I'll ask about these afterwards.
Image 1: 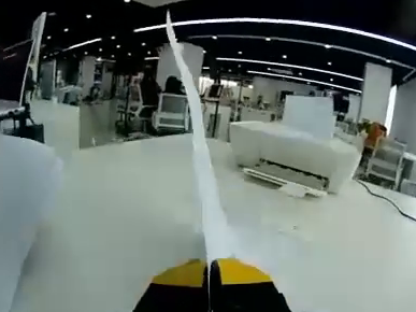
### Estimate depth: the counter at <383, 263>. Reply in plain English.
The picture puts the counter at <383, 263> at a depth of 0.3m.

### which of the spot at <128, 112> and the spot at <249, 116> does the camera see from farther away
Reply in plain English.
In this photo, of the spot at <128, 112> and the spot at <249, 116>, the more distant one is the spot at <249, 116>.

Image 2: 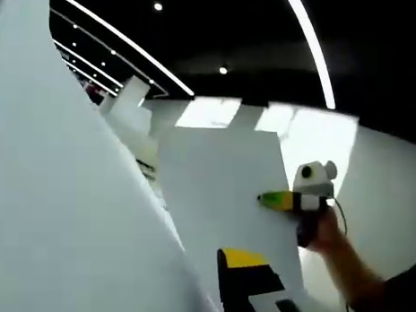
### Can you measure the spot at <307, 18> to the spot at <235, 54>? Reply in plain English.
The direct distance between the spot at <307, 18> and the spot at <235, 54> works out to 1.7m.

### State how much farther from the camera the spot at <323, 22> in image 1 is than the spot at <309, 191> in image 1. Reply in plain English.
The extra depth of the spot at <323, 22> in image 1 over the spot at <309, 191> in image 1 is 2.5m.

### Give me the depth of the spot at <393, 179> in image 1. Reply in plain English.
Relative to the camera, the spot at <393, 179> in image 1 sits at a depth of 2.2m.

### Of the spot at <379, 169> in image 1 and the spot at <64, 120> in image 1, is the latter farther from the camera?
Nope

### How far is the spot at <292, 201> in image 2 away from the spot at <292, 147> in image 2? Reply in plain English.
distance from the spot at <292, 201> in image 2 to the spot at <292, 147> in image 2 is roughly 2.8m

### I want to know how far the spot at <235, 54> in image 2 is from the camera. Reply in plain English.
The camera is separated from the spot at <235, 54> in image 2 by 2.8m.

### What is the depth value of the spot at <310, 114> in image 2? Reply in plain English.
By my estimate, the spot at <310, 114> in image 2 is 2.7m from the camera.

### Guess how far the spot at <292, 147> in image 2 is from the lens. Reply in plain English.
The distance between the camera and the spot at <292, 147> in image 2 comes out to 2.7m.

